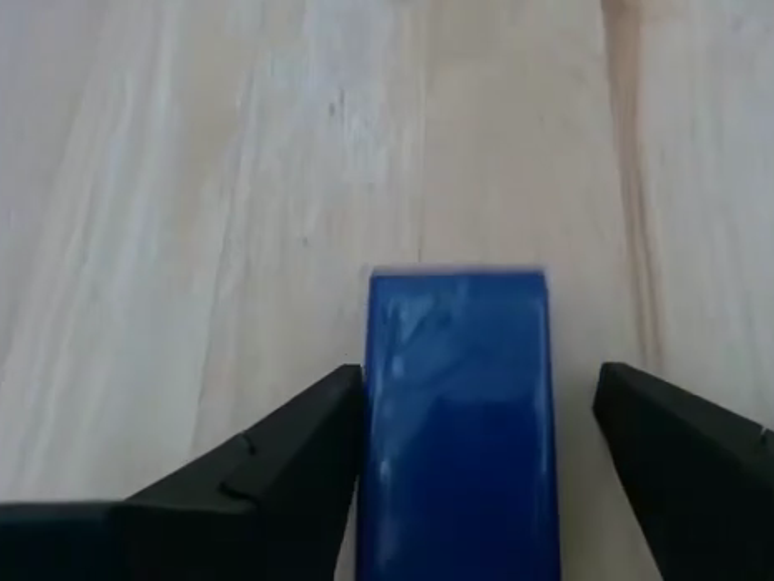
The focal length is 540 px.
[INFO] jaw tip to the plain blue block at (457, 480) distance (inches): 0.9
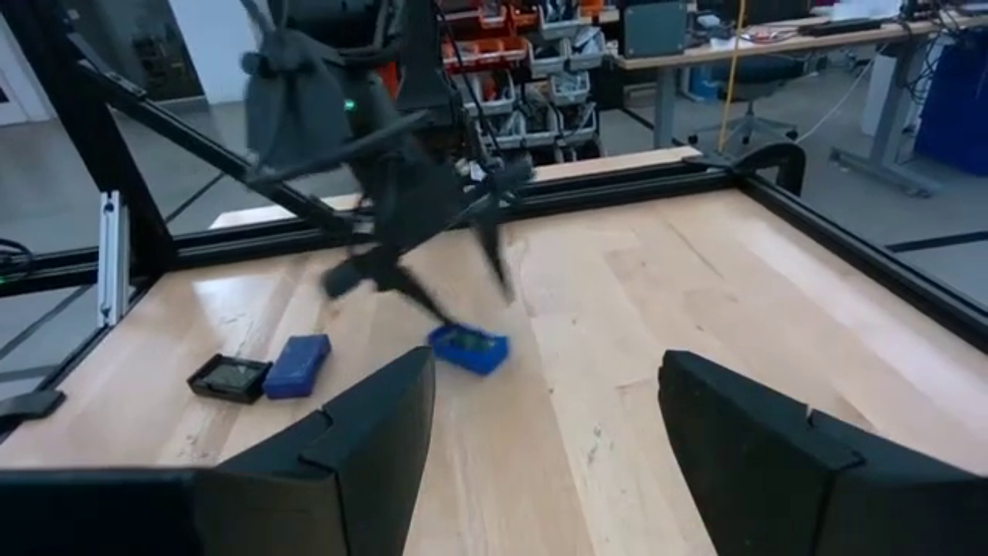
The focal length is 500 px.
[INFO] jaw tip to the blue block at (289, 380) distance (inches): 12.8
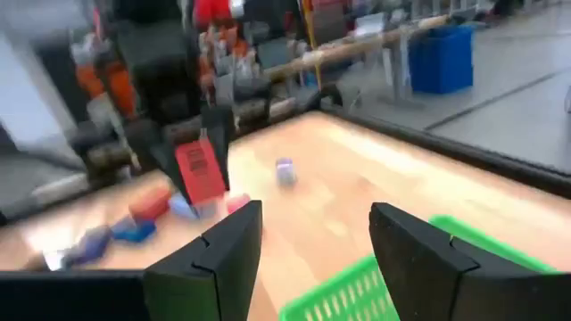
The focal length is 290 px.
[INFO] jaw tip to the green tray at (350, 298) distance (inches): 5.4
